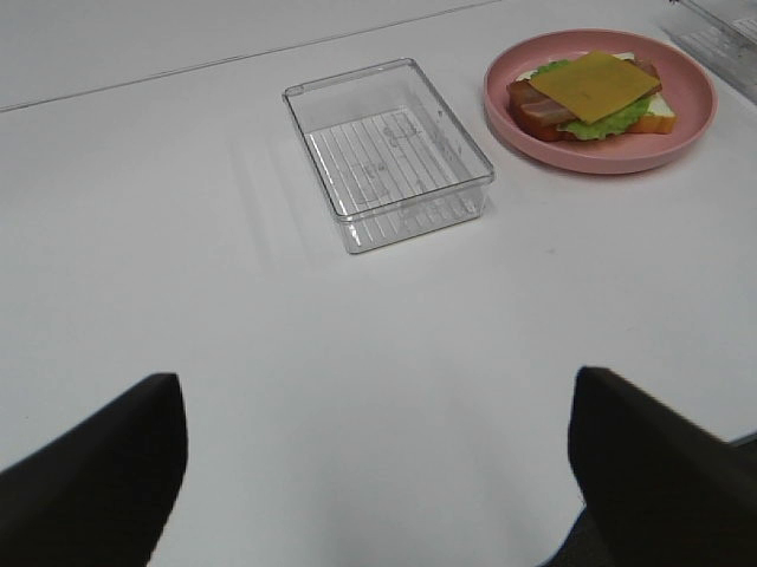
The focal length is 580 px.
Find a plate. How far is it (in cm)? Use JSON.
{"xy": [687, 88], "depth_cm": 56.5}
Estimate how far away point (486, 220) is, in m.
0.493
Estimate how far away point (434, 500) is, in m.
0.345
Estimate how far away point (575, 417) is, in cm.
11.8
